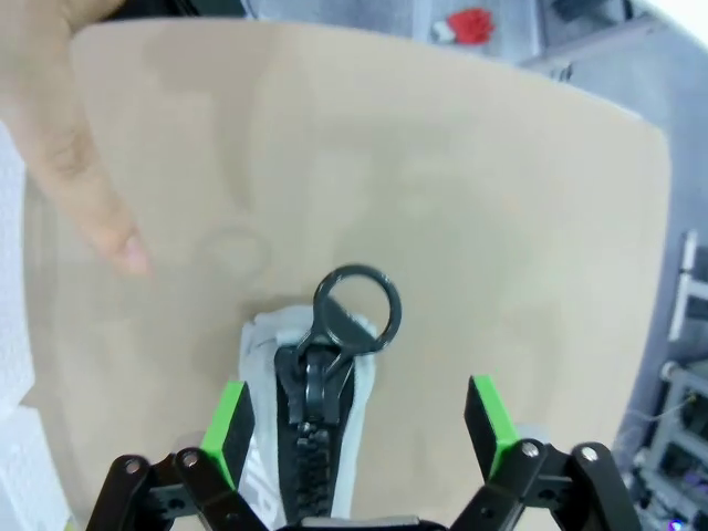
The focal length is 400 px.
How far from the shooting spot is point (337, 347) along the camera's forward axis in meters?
0.17

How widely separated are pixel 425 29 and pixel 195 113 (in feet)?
3.75

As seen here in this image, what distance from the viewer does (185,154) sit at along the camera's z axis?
0.21 meters

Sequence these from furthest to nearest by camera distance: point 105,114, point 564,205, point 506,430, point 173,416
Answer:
point 564,205 > point 173,416 > point 105,114 > point 506,430

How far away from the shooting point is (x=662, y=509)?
1.43m

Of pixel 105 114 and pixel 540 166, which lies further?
pixel 540 166

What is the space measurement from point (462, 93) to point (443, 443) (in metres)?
0.24

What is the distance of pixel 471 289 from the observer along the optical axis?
0.25 metres

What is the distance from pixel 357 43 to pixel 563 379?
0.28 meters

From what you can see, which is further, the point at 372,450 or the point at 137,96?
the point at 372,450

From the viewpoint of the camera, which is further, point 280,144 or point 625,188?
point 625,188

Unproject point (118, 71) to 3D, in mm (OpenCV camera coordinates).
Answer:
(-141, -120, 189)

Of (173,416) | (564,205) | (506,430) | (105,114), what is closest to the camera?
(506,430)

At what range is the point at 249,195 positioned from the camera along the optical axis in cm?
21.8

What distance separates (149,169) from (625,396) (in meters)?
0.42

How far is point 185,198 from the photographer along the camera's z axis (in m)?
0.21

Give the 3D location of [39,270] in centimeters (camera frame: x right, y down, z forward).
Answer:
(-20.2, -0.2, 20.0)

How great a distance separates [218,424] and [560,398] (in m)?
0.28

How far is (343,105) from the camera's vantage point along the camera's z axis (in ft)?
0.72

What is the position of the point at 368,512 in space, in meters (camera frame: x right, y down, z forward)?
(0.011, 0.185, 0.272)

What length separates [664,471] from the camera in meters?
1.43

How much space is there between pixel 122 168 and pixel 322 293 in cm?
14.4

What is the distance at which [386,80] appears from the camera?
220mm
